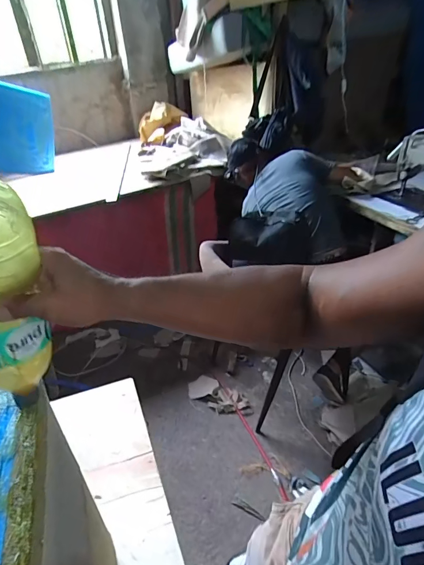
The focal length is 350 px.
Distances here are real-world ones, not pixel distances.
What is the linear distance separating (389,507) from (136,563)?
0.703 m

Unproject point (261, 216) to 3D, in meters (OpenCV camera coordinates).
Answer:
(0.176, -0.237, 1.365)

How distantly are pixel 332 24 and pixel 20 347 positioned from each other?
6.657 feet

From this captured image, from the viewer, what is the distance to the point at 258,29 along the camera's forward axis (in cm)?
197.9

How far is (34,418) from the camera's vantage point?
0.387 m

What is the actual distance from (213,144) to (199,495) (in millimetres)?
1911

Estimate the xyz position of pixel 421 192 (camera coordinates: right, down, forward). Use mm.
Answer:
(896, -377, 1661)

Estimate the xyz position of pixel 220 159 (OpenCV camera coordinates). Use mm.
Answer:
(37, -714, 2169)

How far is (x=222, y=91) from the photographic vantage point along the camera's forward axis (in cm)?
230.0

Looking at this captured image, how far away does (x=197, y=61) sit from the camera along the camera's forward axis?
7.133 feet

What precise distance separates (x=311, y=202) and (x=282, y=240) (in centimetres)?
19.6

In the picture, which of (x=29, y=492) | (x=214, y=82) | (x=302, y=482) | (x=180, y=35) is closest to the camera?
(x=29, y=492)

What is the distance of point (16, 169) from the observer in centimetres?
237.0

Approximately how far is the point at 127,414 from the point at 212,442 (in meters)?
0.621

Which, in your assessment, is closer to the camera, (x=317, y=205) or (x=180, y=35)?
(x=317, y=205)

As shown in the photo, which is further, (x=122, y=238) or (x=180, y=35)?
(x=180, y=35)

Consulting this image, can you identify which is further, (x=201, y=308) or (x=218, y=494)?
(x=218, y=494)

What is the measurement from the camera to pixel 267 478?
135.0 centimetres

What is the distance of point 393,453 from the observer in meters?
0.251

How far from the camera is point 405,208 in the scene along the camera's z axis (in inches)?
59.50

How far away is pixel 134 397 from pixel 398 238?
1184mm

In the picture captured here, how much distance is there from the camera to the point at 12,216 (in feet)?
0.889

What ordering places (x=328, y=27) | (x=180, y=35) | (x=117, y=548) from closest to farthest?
1. (x=117, y=548)
2. (x=328, y=27)
3. (x=180, y=35)
